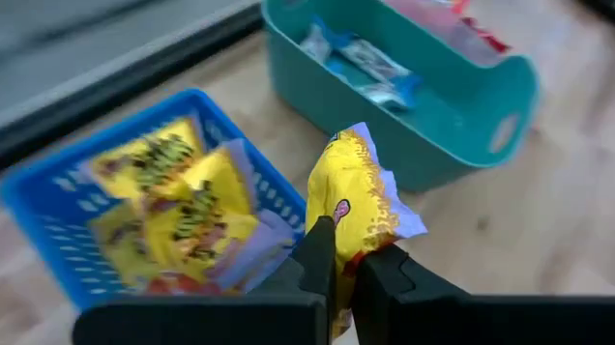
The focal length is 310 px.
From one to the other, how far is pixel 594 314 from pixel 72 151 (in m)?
0.207

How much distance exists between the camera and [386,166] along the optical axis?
0.812ft

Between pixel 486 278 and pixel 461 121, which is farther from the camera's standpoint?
pixel 461 121

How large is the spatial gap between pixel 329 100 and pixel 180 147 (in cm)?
10.6

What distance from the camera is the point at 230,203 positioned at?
6.74 inches

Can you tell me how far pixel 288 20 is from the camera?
0.261 m

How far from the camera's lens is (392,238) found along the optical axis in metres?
0.077

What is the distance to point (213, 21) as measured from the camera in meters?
0.285

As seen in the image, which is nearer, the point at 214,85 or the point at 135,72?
the point at 135,72

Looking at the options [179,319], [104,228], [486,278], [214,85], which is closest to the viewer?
[179,319]

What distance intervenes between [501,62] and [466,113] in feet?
0.173

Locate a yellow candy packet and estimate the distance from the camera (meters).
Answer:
[358,208], 0.085 meters

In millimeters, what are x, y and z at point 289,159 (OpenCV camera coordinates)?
(-14, -10, 256)

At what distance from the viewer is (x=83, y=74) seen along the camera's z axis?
246mm

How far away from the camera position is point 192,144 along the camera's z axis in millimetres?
191

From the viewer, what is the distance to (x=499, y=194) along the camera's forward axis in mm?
285

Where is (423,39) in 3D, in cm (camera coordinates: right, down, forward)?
(10.8, -12.5, 29.2)

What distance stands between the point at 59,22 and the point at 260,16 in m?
0.175
